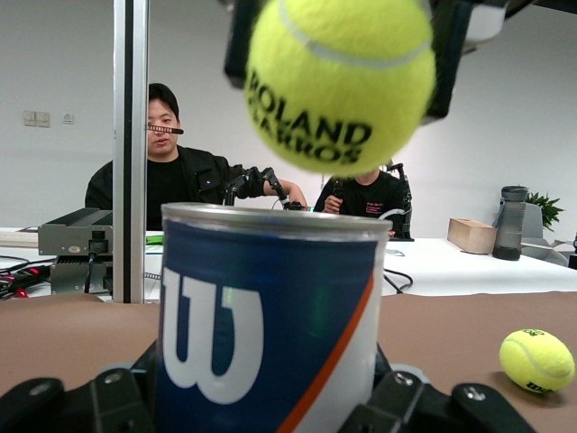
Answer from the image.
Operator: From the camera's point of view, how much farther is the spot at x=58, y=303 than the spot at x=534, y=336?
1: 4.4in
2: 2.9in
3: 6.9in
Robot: 1
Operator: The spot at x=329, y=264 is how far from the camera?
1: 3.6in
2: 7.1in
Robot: 1
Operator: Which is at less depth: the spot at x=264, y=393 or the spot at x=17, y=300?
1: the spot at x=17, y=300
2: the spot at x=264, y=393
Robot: 2
